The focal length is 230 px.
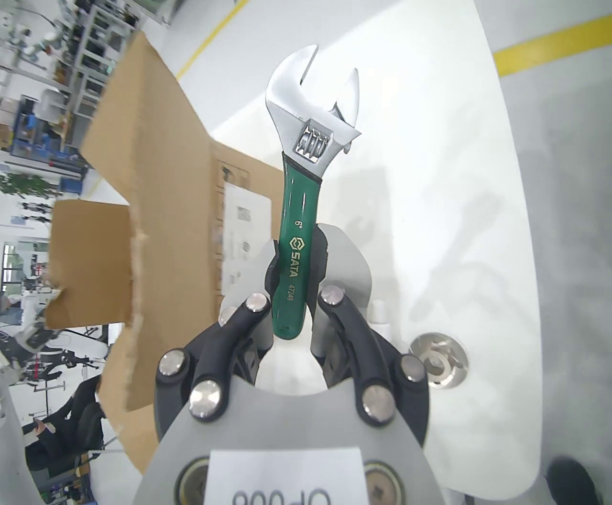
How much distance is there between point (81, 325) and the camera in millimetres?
367

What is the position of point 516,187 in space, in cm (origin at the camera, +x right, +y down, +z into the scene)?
(20.6, -5.0, 19.9)

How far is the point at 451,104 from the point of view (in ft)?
0.776

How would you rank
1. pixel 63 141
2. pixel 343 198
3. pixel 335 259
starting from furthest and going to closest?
1. pixel 63 141
2. pixel 343 198
3. pixel 335 259

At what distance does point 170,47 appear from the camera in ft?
8.301

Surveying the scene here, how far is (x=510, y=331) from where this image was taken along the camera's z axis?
0.636 ft

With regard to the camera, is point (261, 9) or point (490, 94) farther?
point (261, 9)

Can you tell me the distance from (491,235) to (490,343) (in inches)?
4.09

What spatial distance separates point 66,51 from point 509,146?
5371mm

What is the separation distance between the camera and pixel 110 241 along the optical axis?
1.359 ft

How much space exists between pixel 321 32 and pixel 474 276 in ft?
5.043

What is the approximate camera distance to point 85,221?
0.393 m

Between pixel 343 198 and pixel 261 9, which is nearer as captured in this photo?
pixel 343 198

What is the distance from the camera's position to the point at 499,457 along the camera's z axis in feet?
0.604

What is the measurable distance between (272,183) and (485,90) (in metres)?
0.266

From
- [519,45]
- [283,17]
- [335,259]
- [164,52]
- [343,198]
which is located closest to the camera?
[335,259]

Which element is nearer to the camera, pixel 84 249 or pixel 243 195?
pixel 243 195

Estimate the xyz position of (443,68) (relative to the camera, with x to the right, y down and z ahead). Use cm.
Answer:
(16.6, -19.6, 24.1)

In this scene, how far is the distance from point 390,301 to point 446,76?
0.870 feet

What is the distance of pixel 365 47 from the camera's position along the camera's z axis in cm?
31.0

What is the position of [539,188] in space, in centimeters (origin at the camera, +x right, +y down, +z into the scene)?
(67.8, -14.8, 57.8)

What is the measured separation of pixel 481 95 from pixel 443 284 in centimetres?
20.1

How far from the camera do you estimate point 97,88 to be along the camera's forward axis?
3346mm
